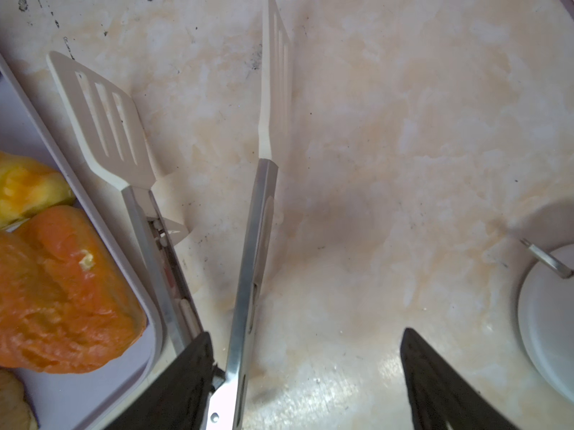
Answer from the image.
Q1. Depth to the spot at (x=221, y=216), please.
A1. 17.8 cm.

Q2. Is it the spot at (x=395, y=166) or the spot at (x=233, y=68) that's closer to the camera?
A2. The spot at (x=395, y=166).

Q3. Estimate the camera's range to the orange-brown loaf @ (x=41, y=290).
A3. 16.2 cm.

Q4. Would you say the spot at (x=498, y=231) sits under 30 cm away from the camera? Reply YES or NO.
A4. YES.

Q5. camera to the spot at (x=253, y=178) distance pls
A5. 17.6 cm.

Q6. Give me the depth of the spot at (x=228, y=184).
A6. 17.9 cm.

